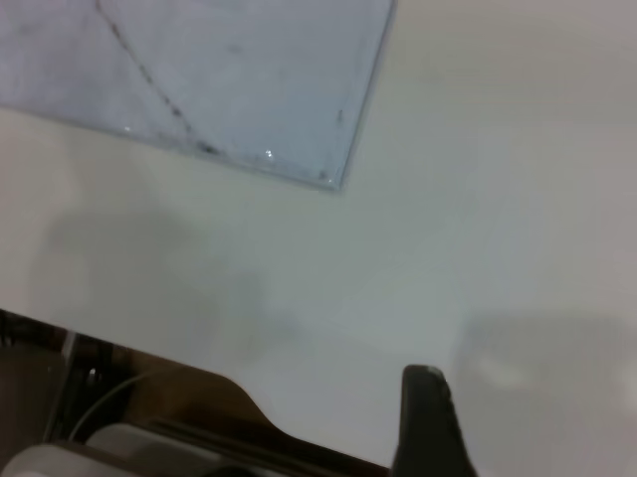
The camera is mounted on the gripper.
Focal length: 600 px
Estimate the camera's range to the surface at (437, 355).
39.0 centimeters
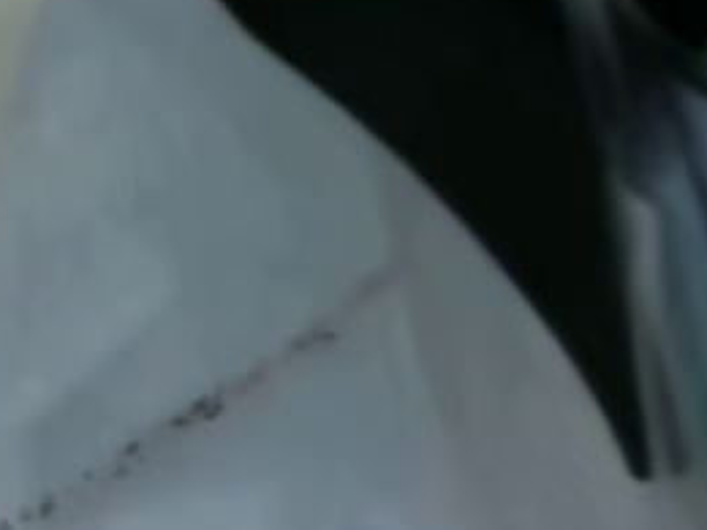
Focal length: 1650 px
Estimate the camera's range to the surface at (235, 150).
36.1 centimeters
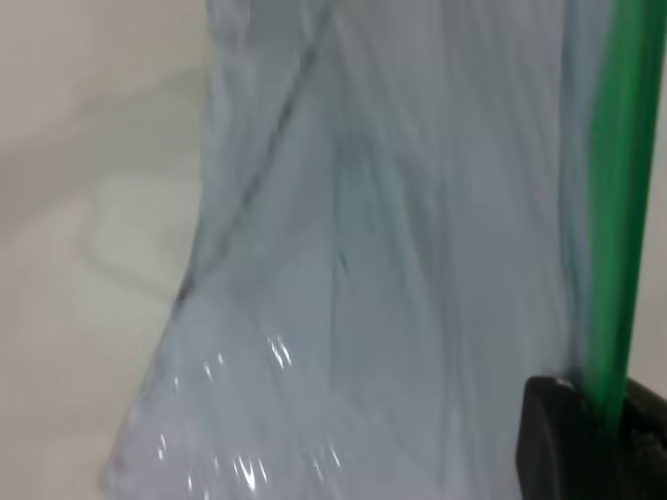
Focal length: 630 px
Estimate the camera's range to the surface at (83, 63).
40.8 centimeters
